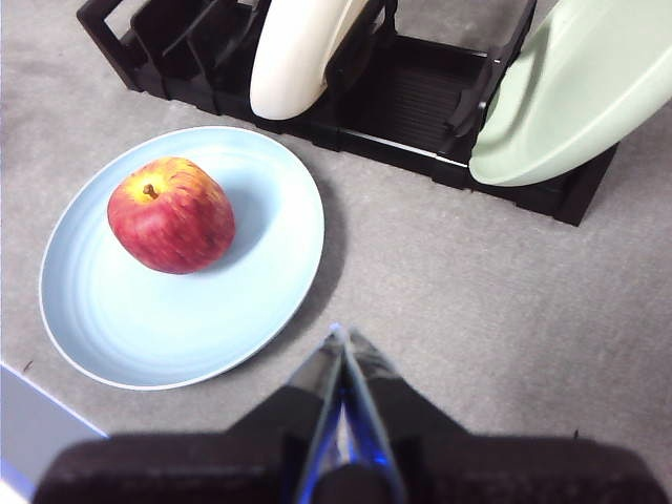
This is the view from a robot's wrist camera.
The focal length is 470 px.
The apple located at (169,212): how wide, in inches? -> That'd be about 2.9 in.
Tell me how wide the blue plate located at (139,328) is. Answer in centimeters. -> roughly 19.8 cm
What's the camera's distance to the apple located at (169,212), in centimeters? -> 27.7 cm or so.
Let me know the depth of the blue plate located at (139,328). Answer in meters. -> It's about 0.318 m away.
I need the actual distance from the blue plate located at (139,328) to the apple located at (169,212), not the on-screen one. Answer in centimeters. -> approx 9.2 cm
